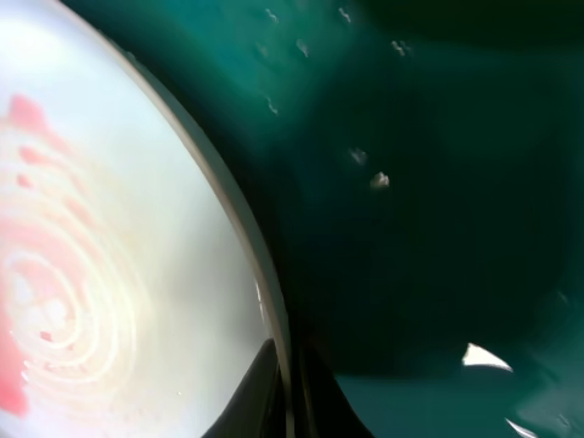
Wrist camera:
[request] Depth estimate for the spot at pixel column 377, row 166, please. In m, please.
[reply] 0.082 metres.
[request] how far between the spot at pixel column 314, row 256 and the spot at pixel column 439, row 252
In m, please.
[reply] 0.027 metres.
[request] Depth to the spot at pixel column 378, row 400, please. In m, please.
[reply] 0.098 metres.
